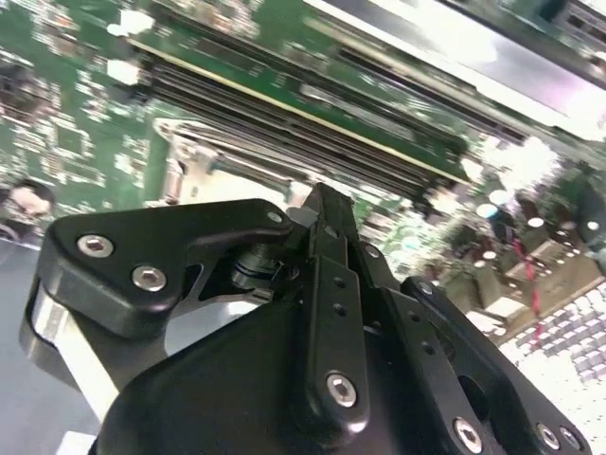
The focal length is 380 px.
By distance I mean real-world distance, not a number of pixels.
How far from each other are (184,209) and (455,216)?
15.4cm

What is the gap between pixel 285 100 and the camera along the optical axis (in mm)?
134

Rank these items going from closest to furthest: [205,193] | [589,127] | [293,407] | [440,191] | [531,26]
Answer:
1. [293,407]
2. [589,127]
3. [531,26]
4. [440,191]
5. [205,193]

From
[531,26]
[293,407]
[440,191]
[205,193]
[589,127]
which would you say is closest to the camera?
[293,407]

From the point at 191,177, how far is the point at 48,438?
0.15 metres

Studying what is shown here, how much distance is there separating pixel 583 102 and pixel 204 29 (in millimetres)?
131

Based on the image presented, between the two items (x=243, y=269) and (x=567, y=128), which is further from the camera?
(x=243, y=269)

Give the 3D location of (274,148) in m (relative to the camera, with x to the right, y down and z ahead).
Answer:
(-0.013, -0.037, 0.181)

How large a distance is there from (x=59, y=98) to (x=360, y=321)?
0.18 meters

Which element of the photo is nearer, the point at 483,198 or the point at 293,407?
the point at 293,407

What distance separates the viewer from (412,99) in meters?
0.16

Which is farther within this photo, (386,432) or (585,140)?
(585,140)

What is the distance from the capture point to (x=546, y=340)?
0.19m

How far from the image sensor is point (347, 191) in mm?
194

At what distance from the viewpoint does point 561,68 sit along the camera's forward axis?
0.08m

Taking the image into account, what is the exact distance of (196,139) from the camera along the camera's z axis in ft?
0.59

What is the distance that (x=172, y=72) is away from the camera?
0.519ft

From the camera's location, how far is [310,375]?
0.211 ft

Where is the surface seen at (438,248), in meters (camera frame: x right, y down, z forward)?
(0.080, 0.014, 0.219)

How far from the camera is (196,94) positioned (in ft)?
0.54

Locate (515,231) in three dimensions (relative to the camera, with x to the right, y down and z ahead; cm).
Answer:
(10.8, 0.4, 18.8)

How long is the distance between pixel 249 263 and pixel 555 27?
0.434 feet

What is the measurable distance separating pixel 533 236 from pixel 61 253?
8.29 inches
